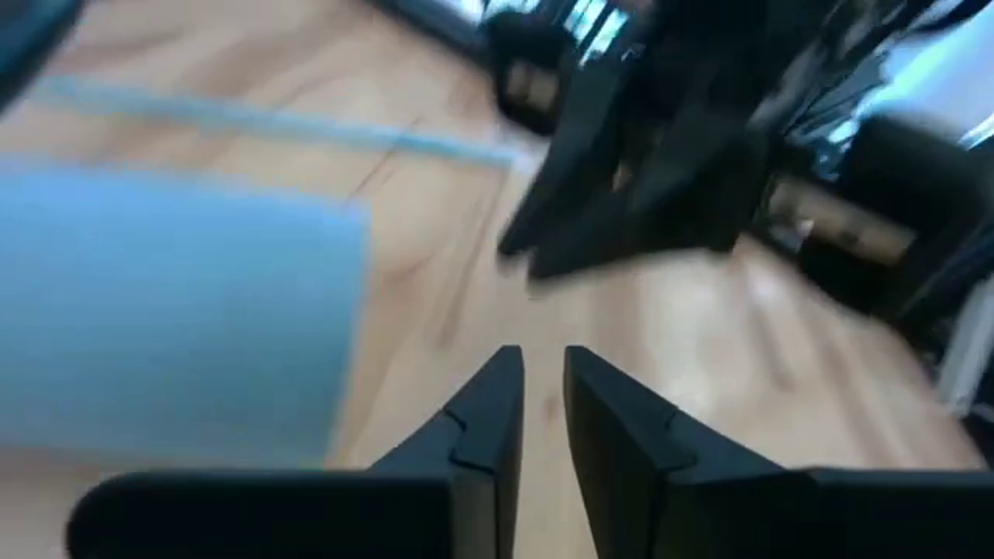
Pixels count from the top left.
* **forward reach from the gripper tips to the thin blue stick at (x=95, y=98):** 130mm.
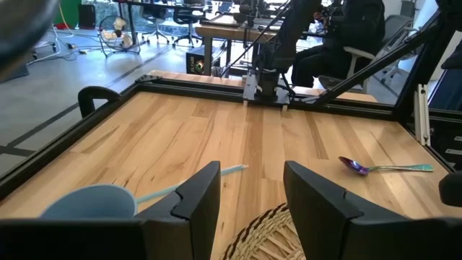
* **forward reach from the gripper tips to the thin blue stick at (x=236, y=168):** 279mm.
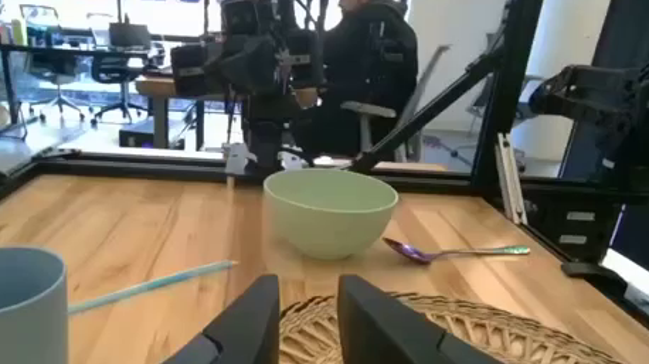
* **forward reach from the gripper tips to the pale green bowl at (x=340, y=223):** 352mm.
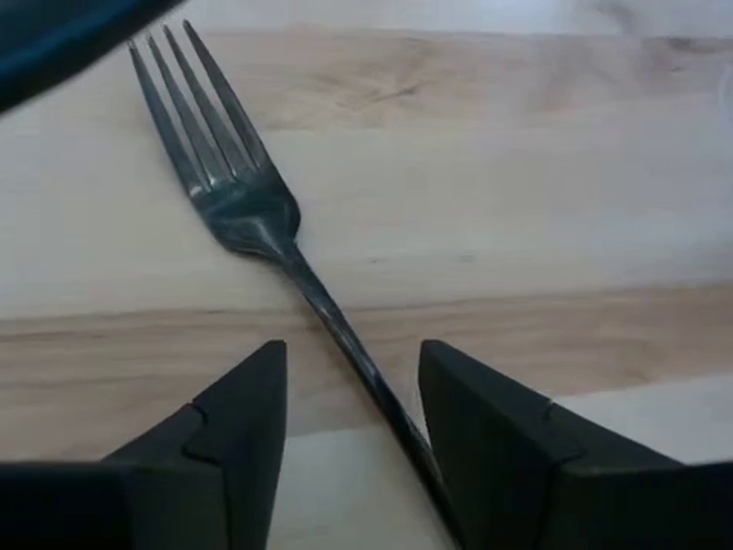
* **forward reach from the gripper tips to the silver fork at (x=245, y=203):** 32mm.
